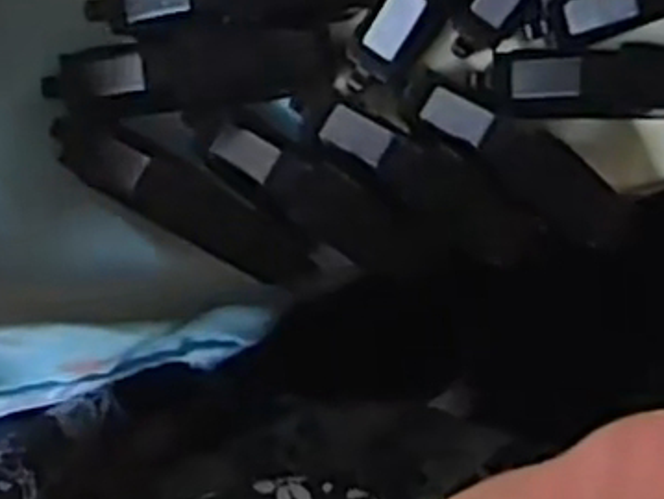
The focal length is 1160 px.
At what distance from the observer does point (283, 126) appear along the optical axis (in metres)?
0.333

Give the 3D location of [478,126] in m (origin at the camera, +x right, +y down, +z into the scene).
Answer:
(0.040, -0.034, 0.328)

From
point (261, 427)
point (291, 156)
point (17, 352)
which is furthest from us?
point (261, 427)

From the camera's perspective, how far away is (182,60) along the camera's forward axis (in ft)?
1.048

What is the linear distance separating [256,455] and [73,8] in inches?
8.15

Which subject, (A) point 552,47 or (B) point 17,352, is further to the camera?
(B) point 17,352

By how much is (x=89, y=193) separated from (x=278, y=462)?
174 mm

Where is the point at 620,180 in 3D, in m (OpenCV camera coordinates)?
(0.086, -0.020, 0.352)

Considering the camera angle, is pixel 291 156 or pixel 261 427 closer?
pixel 291 156

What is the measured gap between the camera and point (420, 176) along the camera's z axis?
321 millimetres

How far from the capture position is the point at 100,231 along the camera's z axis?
1.099ft

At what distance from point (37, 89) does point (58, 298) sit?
7.4 cm

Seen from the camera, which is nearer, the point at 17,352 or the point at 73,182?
the point at 73,182

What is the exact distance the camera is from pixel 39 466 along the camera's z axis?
347 mm

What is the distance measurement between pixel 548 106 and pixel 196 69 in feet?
0.328

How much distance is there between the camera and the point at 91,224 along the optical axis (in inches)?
13.10

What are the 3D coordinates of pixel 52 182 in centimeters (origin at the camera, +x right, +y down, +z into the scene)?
(-7.9, -1.9, 32.7)

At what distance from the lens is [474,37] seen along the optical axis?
13.35 inches

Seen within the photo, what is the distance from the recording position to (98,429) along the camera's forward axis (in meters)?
0.409

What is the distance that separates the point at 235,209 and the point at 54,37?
0.227 ft

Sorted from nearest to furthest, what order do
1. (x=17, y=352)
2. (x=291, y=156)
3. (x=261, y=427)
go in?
(x=291, y=156) < (x=17, y=352) < (x=261, y=427)

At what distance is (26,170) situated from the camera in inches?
12.86
